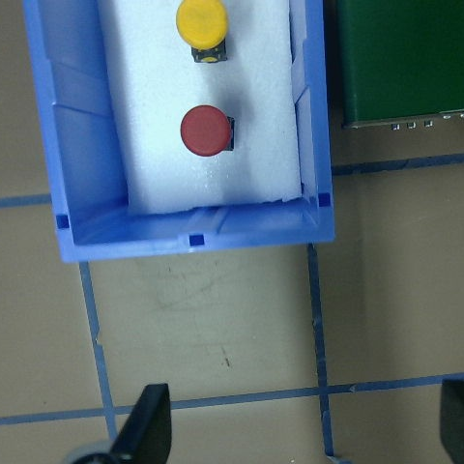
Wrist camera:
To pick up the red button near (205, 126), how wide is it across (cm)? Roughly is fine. 4
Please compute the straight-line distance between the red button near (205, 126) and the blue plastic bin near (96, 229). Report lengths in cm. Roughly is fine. 12
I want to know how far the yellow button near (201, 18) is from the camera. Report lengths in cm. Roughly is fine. 32
